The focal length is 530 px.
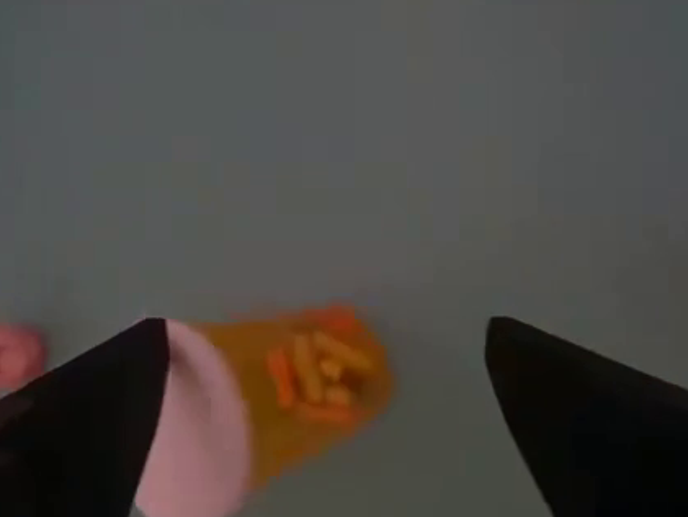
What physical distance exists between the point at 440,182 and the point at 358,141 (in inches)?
1.29

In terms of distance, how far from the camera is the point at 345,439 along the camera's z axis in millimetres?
171

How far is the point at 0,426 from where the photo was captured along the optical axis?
0.059m

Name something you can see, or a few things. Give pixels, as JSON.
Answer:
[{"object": "small orange bottle", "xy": [285, 386]}]

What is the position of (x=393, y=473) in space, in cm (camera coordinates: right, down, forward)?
(1.5, 6.8, 17.1)

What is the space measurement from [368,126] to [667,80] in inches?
4.10

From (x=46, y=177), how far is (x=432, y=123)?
0.150 m

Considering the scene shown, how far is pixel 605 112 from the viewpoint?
19.5 cm

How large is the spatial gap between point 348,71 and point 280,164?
0.045 metres

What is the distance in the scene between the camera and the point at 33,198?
0.195 meters

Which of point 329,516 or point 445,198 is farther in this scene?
point 445,198

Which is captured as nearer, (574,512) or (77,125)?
(574,512)

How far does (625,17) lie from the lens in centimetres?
20.3

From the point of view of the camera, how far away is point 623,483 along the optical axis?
76mm

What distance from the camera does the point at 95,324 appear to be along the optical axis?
0.183m

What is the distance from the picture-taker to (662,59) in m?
0.199

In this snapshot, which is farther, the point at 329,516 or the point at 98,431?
the point at 329,516

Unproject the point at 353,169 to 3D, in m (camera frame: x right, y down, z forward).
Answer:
(0.003, -0.032, 0.194)
